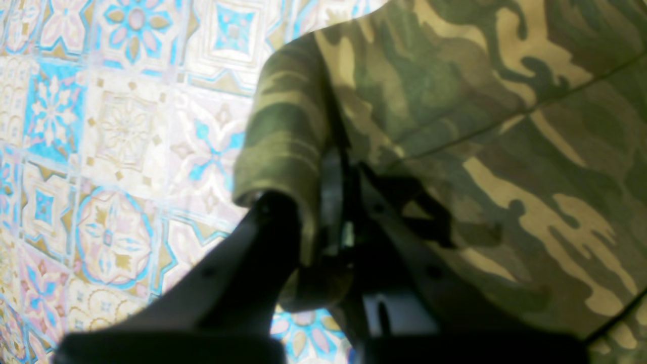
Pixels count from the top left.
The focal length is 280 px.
Give me the depth of the spot at pixel (37, 171). -> 25.4 cm.
Taking depth into account, what's the distance between the spot at pixel (277, 39) and the spot at pixel (83, 212)? -> 22.4 cm.
Tell me the distance between the camera and the spot at pixel (66, 214). -> 24.3 cm.
